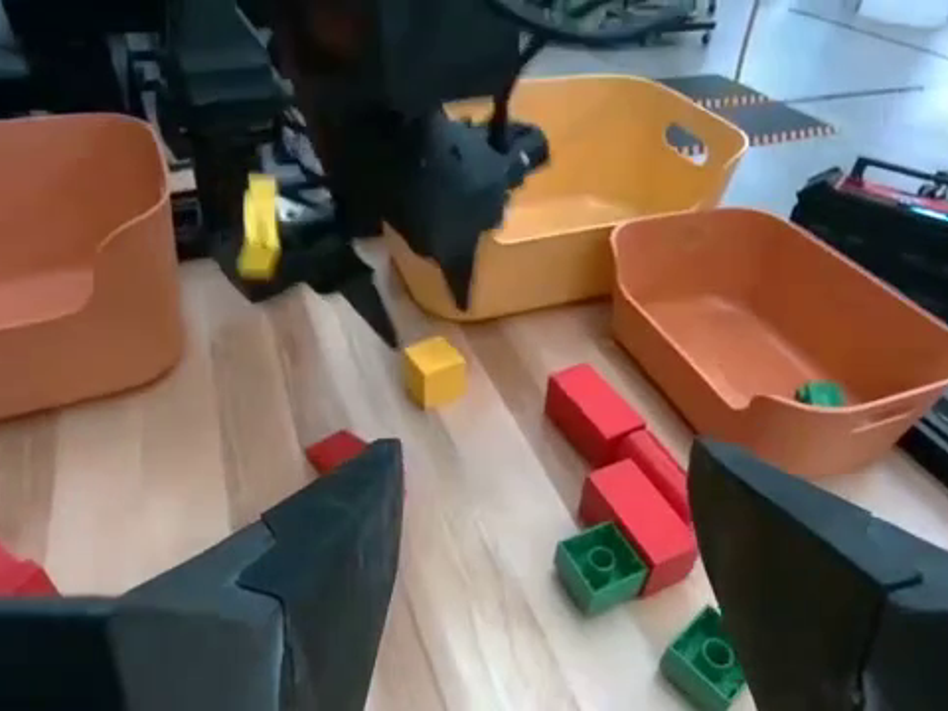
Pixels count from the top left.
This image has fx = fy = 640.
In this image, the depth of the red block at (623, 500) is roughly 32.6 cm.
Measured across, the green block at (601, 569) comes to 3.9 cm.
